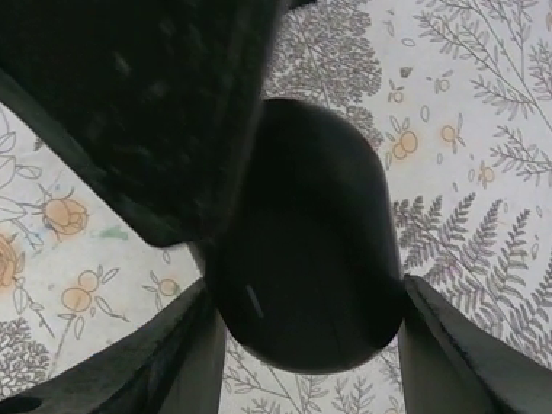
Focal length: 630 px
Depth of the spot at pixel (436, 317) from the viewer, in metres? Depth: 0.110 metres.
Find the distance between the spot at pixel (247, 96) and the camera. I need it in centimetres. Depth: 7.0 centimetres.
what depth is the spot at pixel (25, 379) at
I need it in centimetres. It's roughly 29.3 centimetres from the lens.
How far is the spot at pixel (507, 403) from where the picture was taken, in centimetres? Roughly 7.2 centimetres.
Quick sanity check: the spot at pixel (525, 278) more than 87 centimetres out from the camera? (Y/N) N.
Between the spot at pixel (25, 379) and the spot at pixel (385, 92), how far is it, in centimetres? 22.5 centimetres or so.
